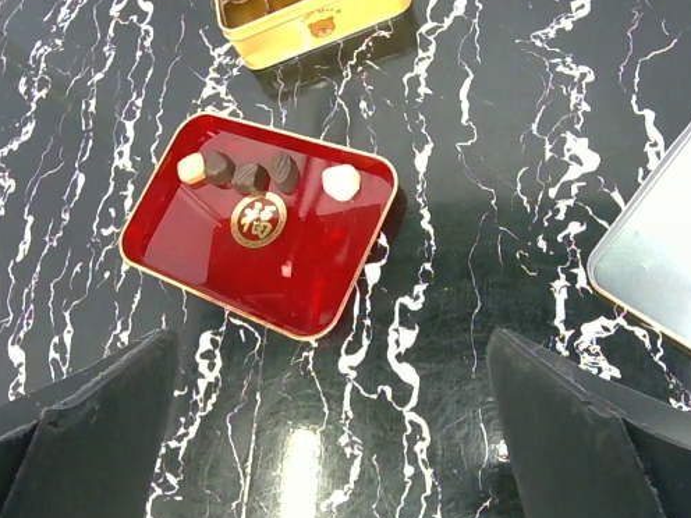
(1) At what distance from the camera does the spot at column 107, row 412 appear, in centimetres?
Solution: That's 10.3 centimetres.
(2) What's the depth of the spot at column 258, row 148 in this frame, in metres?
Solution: About 0.524 metres from the camera.
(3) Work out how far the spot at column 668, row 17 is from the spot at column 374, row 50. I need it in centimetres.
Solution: approx 25.0 centimetres
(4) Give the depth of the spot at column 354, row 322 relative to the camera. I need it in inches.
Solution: I'd say 17.4 inches.
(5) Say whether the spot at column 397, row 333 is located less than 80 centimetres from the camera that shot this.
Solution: Yes.
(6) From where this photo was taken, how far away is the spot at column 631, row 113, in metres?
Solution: It's about 0.434 metres away.
